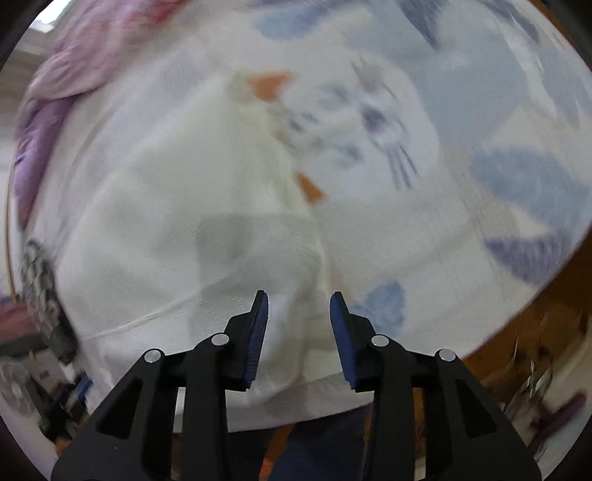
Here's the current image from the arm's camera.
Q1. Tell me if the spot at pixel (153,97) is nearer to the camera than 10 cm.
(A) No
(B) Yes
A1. (A) No

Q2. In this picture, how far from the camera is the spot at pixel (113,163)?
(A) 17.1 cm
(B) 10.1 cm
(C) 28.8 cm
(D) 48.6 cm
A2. (C) 28.8 cm

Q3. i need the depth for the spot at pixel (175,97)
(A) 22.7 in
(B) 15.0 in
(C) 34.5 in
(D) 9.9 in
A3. (D) 9.9 in

